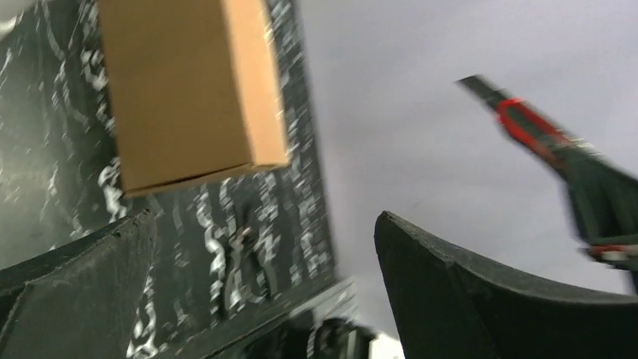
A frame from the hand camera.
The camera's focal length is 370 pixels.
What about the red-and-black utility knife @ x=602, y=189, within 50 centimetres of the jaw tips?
Yes
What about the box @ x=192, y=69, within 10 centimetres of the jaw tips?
No
